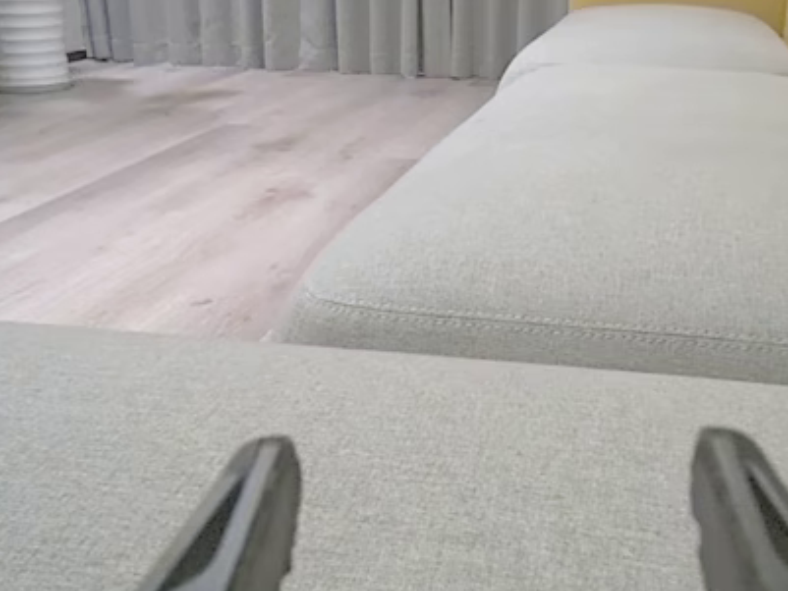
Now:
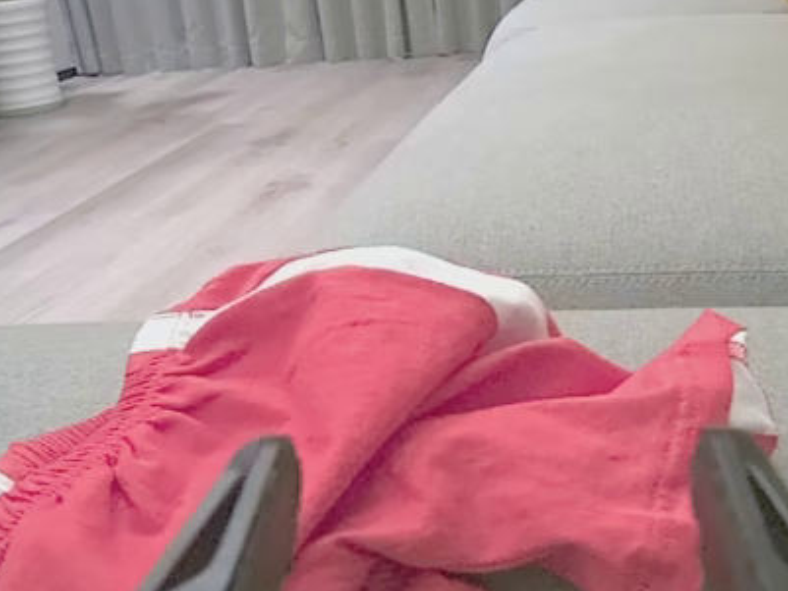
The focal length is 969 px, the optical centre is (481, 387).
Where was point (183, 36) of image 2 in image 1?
[198, 31]
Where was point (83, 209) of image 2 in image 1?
[79, 194]
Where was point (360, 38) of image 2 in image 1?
[375, 52]
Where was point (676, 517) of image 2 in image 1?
out of view
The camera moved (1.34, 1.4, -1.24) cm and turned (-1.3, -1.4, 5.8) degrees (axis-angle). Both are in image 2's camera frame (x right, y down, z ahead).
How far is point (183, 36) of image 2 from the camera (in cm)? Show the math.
Match in image 1: (198, 31)
Lens distortion: small
Corrected for the turn = (198, 31) rotated by (1.3, 1.4, -5.8) degrees = (186, 38)
Disparity in x = 186 − 183 = 3 px, too small to triangulate
Depth ≈ 379.4 cm
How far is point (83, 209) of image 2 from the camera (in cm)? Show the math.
Match in image 1: (79, 194)
Lens distortion: small
Corrected for the turn = (79, 194) rotated by (1.3, 1.4, -5.8) degrees = (86, 213)
Disparity in y = 213 − 209 = 4 px, too small to triangulate
Depth ≈ 213.3 cm
